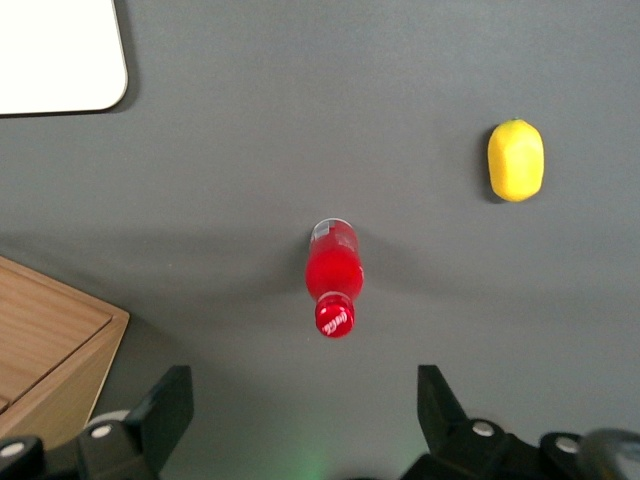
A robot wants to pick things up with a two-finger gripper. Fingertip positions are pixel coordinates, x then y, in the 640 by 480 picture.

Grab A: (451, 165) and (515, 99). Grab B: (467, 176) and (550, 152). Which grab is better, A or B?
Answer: B

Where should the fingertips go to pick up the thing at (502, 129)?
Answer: [[468, 168], [549, 151]]

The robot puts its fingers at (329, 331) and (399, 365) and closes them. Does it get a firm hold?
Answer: No

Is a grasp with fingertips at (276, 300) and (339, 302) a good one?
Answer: No

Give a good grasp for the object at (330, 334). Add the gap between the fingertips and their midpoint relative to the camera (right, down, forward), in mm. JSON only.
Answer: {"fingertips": [[303, 303], [366, 301]], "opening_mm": 48, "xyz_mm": [8, 47, 295]}

